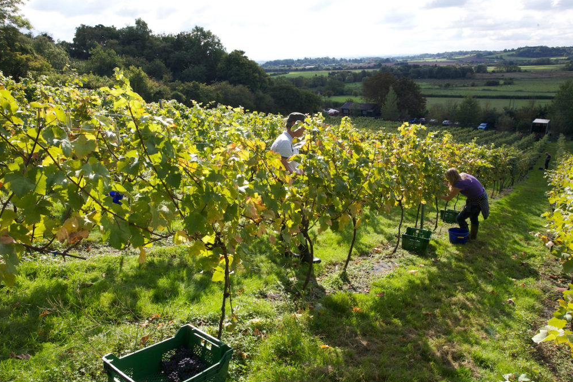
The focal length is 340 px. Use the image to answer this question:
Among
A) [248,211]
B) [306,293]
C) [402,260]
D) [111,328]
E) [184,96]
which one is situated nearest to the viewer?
[248,211]

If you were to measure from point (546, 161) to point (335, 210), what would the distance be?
110 ft

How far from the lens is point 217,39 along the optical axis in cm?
6061

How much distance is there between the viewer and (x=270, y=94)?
173ft

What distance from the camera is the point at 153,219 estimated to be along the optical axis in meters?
2.14

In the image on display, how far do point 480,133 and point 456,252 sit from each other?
1990 inches

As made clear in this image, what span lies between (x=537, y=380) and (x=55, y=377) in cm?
436

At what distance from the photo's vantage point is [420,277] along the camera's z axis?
17.7 ft

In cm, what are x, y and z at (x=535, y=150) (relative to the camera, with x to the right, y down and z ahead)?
(2623, -427, 3601)

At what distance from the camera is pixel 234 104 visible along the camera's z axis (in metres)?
44.9

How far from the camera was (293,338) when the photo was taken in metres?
3.41

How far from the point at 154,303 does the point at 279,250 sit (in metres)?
1.57

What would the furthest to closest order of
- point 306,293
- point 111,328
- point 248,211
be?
point 306,293 > point 111,328 > point 248,211

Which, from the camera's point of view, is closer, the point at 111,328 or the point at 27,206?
the point at 27,206

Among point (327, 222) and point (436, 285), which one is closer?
point (327, 222)

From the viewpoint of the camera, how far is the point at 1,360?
2.83 m

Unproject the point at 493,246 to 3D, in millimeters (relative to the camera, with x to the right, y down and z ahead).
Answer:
(4453, 1203, 7351)

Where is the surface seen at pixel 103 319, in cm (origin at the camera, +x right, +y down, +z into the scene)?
(-189, 133, 351)

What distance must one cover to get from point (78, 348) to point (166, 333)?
0.76 meters

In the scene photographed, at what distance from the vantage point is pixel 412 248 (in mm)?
6587

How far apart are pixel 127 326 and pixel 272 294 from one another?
1729 millimetres

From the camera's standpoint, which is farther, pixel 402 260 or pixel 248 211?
pixel 402 260

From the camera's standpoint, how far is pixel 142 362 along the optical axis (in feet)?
8.92
